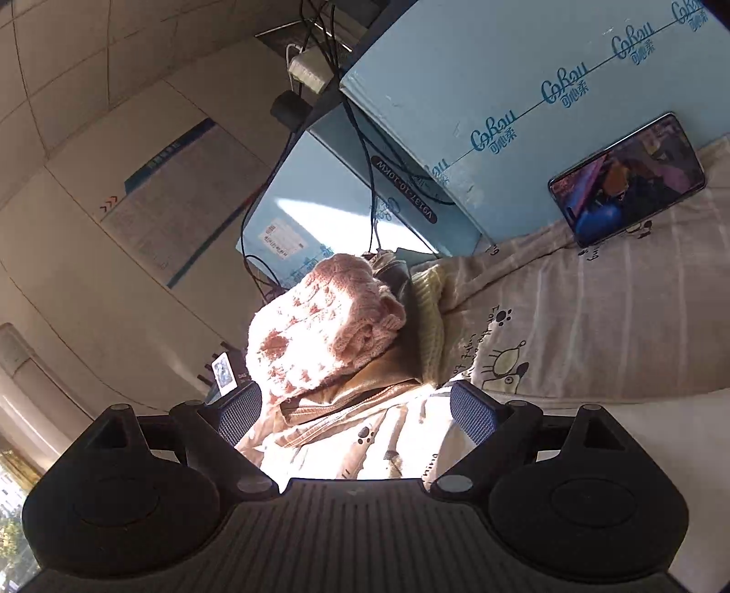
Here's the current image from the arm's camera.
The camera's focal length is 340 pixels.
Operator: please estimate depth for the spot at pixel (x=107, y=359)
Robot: about 1.59 metres
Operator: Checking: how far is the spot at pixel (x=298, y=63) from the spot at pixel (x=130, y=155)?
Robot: about 2.20 metres
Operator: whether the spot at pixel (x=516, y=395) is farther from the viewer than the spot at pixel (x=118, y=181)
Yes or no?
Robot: no
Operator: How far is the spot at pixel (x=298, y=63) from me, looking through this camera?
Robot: about 0.35 metres
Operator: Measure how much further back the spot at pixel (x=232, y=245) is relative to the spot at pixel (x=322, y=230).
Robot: about 1.62 metres
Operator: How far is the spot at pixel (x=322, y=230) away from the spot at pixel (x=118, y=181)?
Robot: about 2.09 metres
